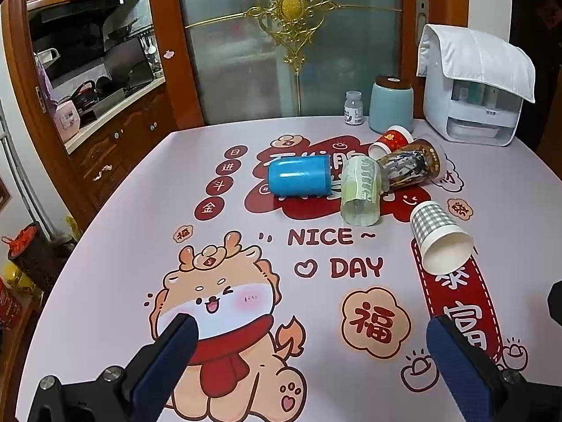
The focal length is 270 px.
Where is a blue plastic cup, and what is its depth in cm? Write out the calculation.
Position in the image: (296, 178)
Opposite edges: (267, 178), (330, 175)
Apparent span = √((330 − 267)² + (178 − 175)²) = 63 px
Physical span ≈ 10.1 cm
Depth = focal length × physical span ÷ apparent span = 270 × 10.1 ÷ 63 = 43.3 cm
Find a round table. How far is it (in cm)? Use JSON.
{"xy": [531, 205], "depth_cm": 41.9}
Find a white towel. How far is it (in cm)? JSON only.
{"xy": [479, 57], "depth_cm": 41.1}
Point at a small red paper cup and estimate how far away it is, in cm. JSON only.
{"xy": [390, 140], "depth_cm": 47.8}
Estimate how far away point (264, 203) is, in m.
0.454
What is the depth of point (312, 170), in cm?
41.8
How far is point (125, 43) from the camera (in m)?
1.350
